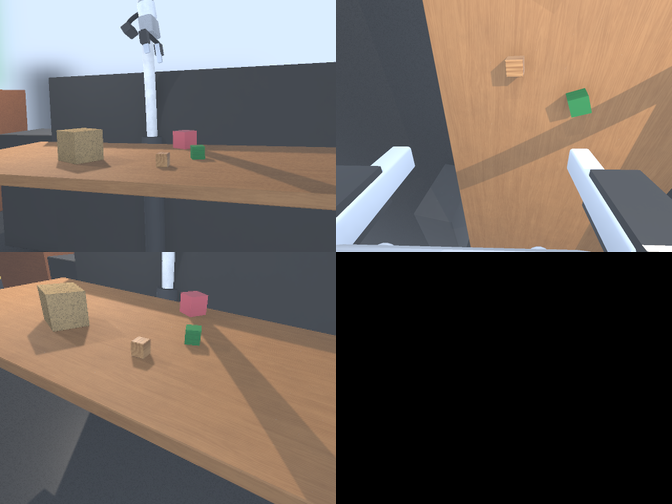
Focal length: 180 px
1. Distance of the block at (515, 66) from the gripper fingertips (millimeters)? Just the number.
258
